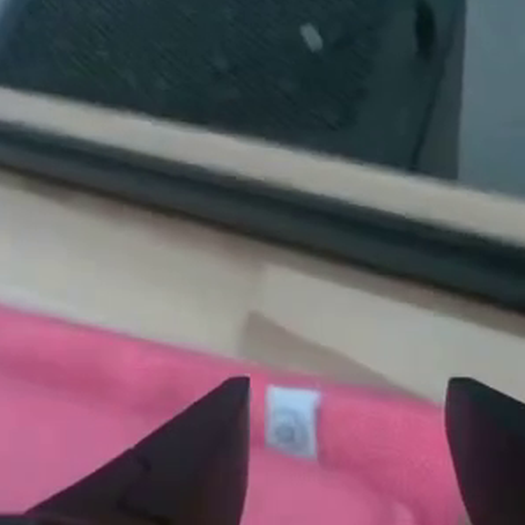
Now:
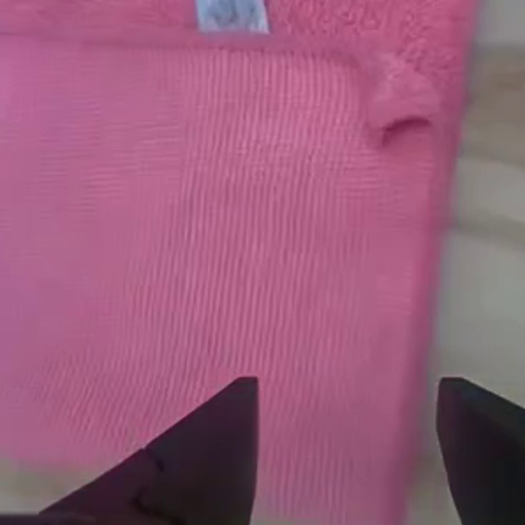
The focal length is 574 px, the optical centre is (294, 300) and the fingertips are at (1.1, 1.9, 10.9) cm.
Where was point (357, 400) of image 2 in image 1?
out of view
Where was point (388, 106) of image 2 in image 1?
out of view
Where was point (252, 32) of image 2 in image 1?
[302, 452]
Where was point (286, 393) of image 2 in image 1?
out of view
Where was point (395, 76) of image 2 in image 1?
out of view
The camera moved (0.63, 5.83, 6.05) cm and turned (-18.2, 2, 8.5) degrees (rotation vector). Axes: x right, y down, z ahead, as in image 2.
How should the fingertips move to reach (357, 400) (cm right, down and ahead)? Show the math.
In image 1: out of view, so can't triangulate
Estimated depth ≈ 15.6 cm
Right of the camera = (x - centre x) * depth / focal length = (357 - 294) * 15.6 / 574 = 1.7 cm
Down from the camera = (y - centre y) * depth / focal length = (400 - 300) * 15.6 / 574 = 2.7 cm
From the fingertips = (right, down, depth) - fingertips = (1.7, 2.7, 15.6) - (1.1, 1.9, 10.9) = (0.6, 0.8, 4.7) cm
Between the fingers? no
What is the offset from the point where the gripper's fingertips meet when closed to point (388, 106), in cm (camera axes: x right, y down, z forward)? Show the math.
In image 1: out of view, so can't triangulate
Estimated depth ≈ 15.0 cm
Right of the camera = (x - centre x) * depth / focal length = (388 - 294) * 15.0 / 574 = 2.5 cm
Down from the camera = (y - centre y) * depth / focal length = (106 - 300) * 15.0 / 574 = -5.1 cm
From the fingertips = (right, down, depth) - fingertips = (2.5, -5.1, 15.0) - (1.1, 1.9, 10.9) = (1.4, -7.0, 4.1) cm
Between the fingers? no
